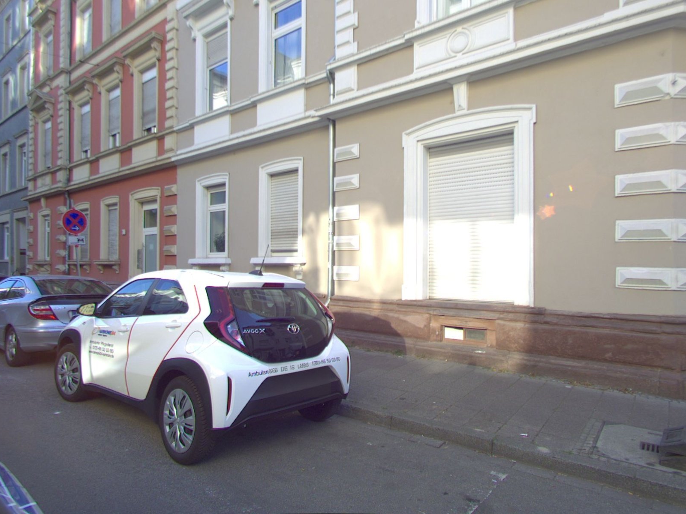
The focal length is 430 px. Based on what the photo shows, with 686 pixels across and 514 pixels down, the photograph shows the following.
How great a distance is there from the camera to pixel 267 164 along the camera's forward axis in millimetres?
9225

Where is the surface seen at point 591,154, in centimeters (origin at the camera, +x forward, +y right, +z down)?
(538, 307, -123)

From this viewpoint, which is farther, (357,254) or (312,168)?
(312,168)

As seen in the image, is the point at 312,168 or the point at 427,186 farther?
the point at 312,168

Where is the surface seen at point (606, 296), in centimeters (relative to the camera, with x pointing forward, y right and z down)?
(526, 318, 47)

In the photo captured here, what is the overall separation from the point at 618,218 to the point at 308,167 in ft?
17.7

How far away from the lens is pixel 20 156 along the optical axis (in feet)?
64.2

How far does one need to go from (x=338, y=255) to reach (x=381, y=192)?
1.40 m

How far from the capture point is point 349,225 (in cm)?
762

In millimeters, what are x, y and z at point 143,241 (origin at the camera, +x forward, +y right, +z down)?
(12926, -6096, -450)

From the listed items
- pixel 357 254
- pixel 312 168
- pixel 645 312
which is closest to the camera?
pixel 645 312

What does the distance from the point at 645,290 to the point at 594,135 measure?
75.5 inches

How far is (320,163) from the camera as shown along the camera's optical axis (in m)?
8.33

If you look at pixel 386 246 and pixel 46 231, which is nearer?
pixel 386 246

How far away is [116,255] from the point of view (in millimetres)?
13446

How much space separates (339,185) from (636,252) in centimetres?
456

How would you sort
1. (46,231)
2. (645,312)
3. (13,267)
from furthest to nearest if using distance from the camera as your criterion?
(13,267) → (46,231) → (645,312)

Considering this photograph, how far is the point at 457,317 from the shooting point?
632 centimetres

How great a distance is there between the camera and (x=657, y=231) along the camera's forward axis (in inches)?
196

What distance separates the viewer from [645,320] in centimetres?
502

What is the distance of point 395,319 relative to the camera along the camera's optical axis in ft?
22.6

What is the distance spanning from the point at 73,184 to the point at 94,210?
1896 mm

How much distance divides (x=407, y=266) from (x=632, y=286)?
296cm
